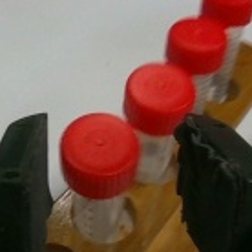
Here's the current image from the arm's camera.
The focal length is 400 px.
- the red-capped tube at (99, 156) to the spot at (232, 172) dist: 0.034m
- the red-capped tube at (99, 156) distance to camera: 0.099m
- depth to the spot at (146, 191): 0.148m
- spatial distance the spot at (232, 105) to the spot at (139, 214): 0.076m
- depth order the spot at (154, 232) vs the spot at (186, 174) - farther: the spot at (154, 232)
- range to the spot at (232, 105): 0.188m
- real distance the spot at (154, 232) to the spot at (146, 191): 0.016m
